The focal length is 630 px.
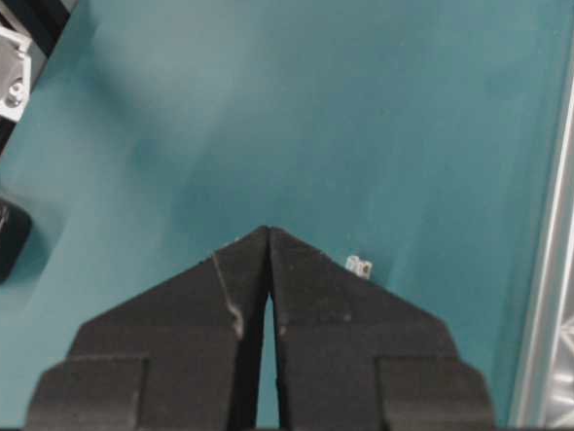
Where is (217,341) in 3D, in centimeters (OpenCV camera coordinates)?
(-0.9, 1.6, 8.0)

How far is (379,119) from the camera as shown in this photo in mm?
246

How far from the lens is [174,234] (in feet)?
0.780

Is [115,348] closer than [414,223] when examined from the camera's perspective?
Yes

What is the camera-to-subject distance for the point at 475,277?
0.232 metres

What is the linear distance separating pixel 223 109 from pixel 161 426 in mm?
192

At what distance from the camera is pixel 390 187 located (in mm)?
240

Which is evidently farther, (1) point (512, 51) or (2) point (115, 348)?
(1) point (512, 51)

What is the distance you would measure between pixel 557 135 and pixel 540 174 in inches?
0.64

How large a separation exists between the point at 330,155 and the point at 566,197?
0.086m

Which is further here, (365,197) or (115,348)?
(365,197)

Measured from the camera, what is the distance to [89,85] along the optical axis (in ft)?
0.824

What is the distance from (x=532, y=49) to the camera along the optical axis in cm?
25.1

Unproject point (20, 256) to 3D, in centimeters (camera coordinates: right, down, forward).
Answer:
(-10.0, 1.5, 23.7)

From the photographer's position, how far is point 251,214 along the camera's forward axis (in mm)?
239

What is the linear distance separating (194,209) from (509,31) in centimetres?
14.3

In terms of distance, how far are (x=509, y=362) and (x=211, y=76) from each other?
15.5 centimetres

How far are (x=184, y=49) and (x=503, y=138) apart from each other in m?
0.130

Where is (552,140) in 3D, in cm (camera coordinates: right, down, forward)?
(10.1, -2.8, 24.2)

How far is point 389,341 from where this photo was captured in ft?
0.271

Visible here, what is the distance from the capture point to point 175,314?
0.288ft
